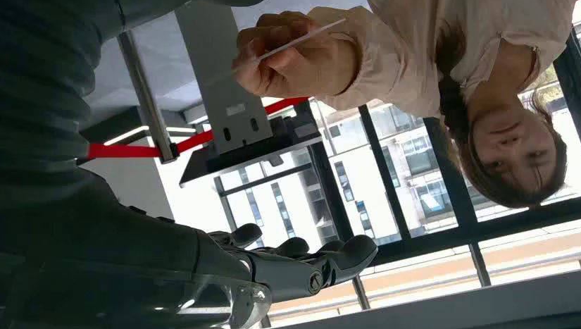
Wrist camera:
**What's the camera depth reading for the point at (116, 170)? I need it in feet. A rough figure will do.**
Approximately 10 feet

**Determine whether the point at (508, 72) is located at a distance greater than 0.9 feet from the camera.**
Yes

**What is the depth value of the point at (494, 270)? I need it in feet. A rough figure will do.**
Approximately 10 feet

